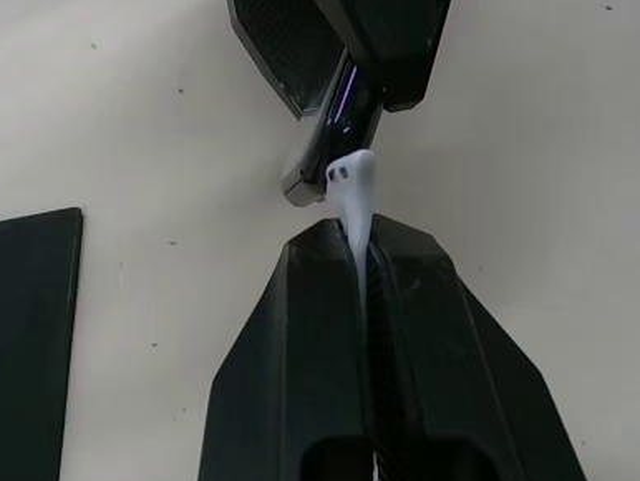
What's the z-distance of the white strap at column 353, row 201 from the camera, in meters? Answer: 0.097 m
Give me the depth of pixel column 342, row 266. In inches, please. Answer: 3.1 in
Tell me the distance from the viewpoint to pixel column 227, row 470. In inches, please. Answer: 2.4 in
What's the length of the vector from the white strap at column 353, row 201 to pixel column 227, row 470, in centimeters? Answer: 4.6 cm
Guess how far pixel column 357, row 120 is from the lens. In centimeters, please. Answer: 10.3 cm
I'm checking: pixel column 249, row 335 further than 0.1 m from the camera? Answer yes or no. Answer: no
